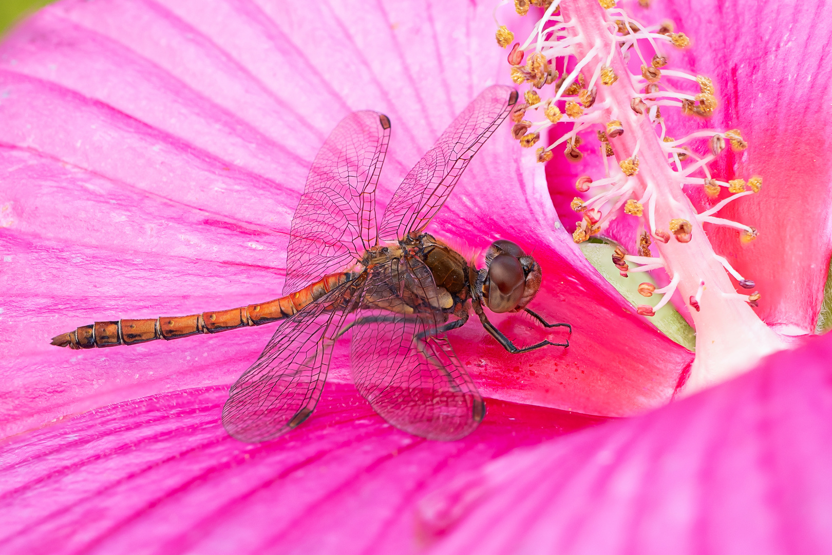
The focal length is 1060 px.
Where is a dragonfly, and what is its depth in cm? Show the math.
Pixel: (367, 290)
Opposite edges: (222, 410), (513, 102)
Span in pixels = √((513 - 222)² + (410 - 102)²) = 424 px
Actual span ≈ 3.5 cm
Depth = focal length · actual span / span in pixels = 1060 · 3.5 / 424 = 8.8 cm
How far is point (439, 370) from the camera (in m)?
0.079
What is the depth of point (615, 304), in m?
0.087
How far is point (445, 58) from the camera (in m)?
0.094
